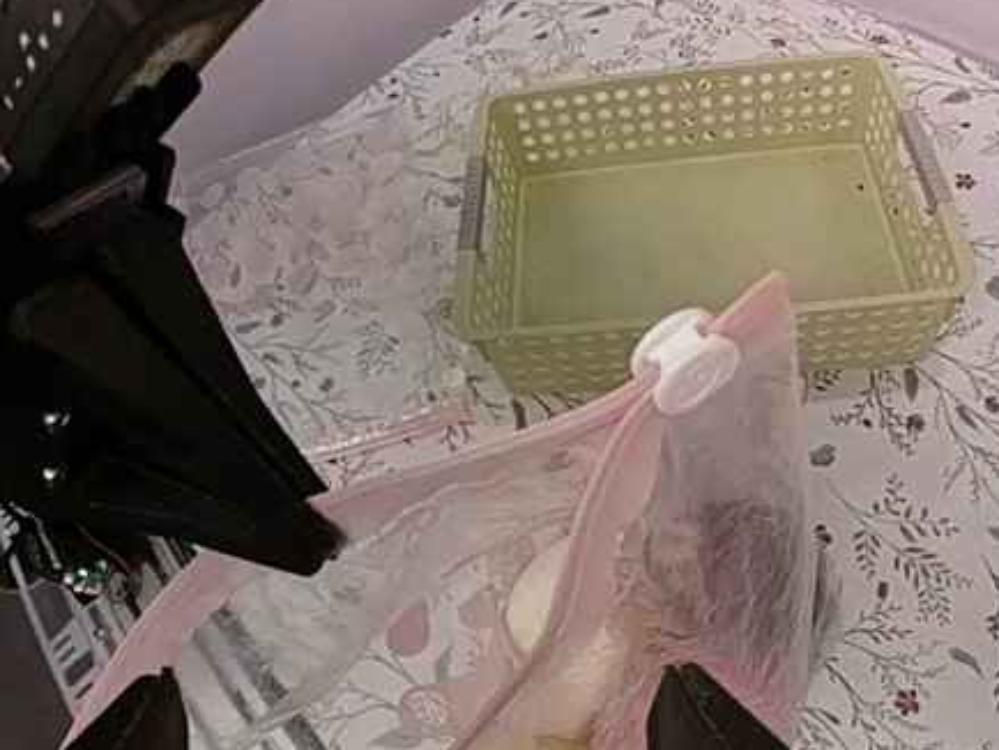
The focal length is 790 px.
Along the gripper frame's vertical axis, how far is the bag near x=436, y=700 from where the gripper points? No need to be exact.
Down: 0.27m.
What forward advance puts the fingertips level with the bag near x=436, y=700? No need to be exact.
About 0.20m.
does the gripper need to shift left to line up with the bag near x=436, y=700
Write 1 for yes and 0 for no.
0
